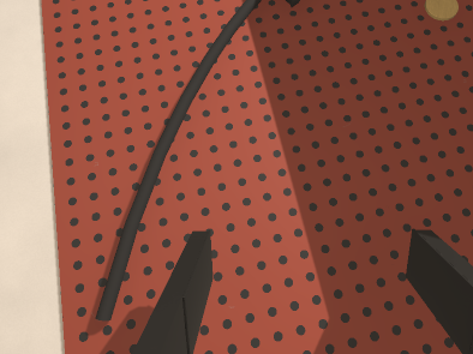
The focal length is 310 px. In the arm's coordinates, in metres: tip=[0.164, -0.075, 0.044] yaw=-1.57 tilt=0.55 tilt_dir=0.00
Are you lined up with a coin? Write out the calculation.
Coin: pixel (441, 6)
Going straight down, the gripper lands at: (304, 255)
Error right in the image: about 0.086 m
Error up in the image: about 0.142 m
Image right, in the arm's axes = (cos(yaw), sin(yaw)) = (cos(-1.57), sin(-1.57)) = (0.001, -1.000)
Image up, in the arm's axes = (-sin(yaw), cos(yaw)) = (1.000, 0.001)
Move = error right * image right + error up * image up = 0.086 * (0.001, -1.000) + 0.142 * (1.000, 0.001) = (0.142, -0.086) m
Goal = tip + move = (0.164, -0.075) + (0.142, -0.086) = (0.306, -0.161) m
Distance to move = sqrt(0.142^2 + (-0.086)^2) = 0.166 m
Lined up (within 0.02 m)? 0.166 >= 0.02, so no
